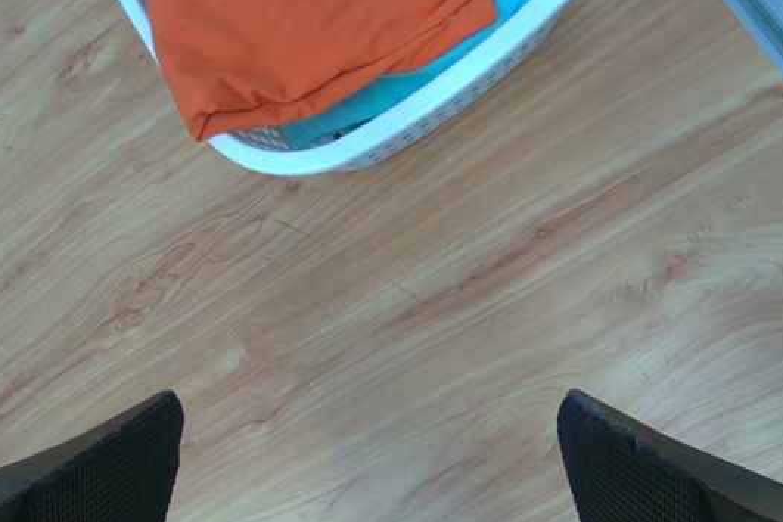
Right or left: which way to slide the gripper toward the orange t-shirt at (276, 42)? left
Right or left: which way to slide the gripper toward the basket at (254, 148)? left
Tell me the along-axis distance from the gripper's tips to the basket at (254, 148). ~191 mm
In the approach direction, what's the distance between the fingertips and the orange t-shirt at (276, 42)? ~249 mm
